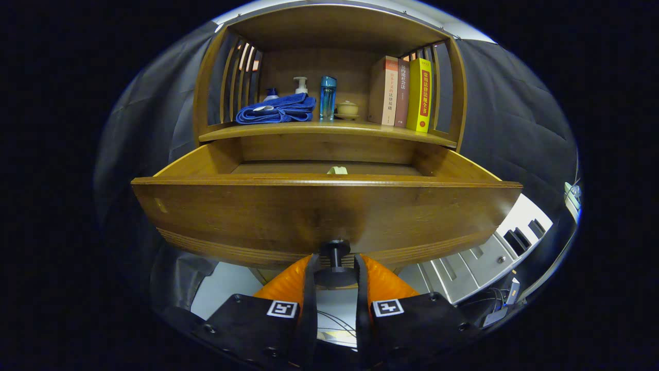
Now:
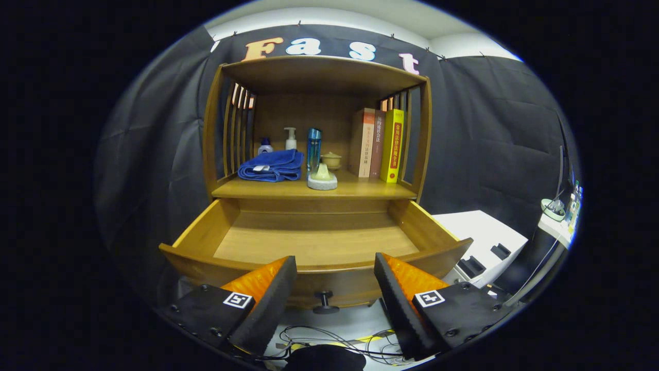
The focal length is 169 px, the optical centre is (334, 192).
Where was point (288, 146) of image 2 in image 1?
[298, 92]
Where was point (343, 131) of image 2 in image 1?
[360, 83]
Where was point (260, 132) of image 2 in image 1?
[267, 85]
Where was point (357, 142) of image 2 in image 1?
[378, 92]
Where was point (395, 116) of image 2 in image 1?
[422, 64]
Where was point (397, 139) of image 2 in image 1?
[426, 86]
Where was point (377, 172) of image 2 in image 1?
[403, 121]
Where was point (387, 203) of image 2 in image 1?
[416, 158]
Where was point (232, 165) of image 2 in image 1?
[232, 113]
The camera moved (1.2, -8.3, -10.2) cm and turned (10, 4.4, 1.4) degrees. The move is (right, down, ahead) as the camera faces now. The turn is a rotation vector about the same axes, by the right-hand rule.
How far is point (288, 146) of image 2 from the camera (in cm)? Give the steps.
Match in image 1: (298, 92)
Lens distortion: too large to triangulate
Estimated depth ≈ 63.8 cm
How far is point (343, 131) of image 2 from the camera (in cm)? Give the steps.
Match in image 1: (360, 83)
Lens distortion: too large to triangulate
Estimated depth ≈ 68.7 cm
